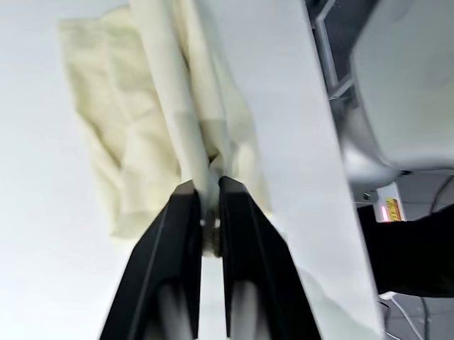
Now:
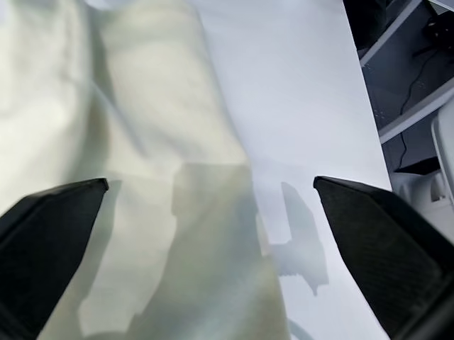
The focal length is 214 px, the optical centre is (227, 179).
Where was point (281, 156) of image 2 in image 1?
[258, 100]
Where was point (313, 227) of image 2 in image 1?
[283, 143]
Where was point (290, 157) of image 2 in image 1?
[264, 100]
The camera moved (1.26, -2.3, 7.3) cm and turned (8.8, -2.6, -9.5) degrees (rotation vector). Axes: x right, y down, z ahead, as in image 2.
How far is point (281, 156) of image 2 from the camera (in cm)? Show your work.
In image 1: (258, 100)
Lens distortion: small
With the camera's turn undone = (258, 100) rotated by (-8.8, 2.6, 9.5) degrees = (276, 142)
Shift in y = 142 - 156 = -14 px
Pixels from centre = 142 - 179 = -37 px
Depth = (focal length · move down - pixels from centre · move ahead) / shift = (214 · (-2.3) - (-37) · 7.3) / (-14) = (-492.2 - (-270.1)) / (-14) = -222.1 / (-14) = 15.9 cm
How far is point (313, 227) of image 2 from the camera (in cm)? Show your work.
In image 1: (283, 143)
Lens distortion: small
With the camera's turn undone = (283, 143) rotated by (-8.8, 2.6, 9.5) degrees = (295, 186)
Shift in y = 186 - 227 = -41 px
Pixels from centre = 186 - 179 = 7 px
Depth = (focal length · move down - pixels from centre · move ahead) / shift = (214 · (-2.3) - 7 · 7.3) / (-41) = (-492.2 - 51.1) / (-41) = -543.3 / (-41) = 13.3 cm
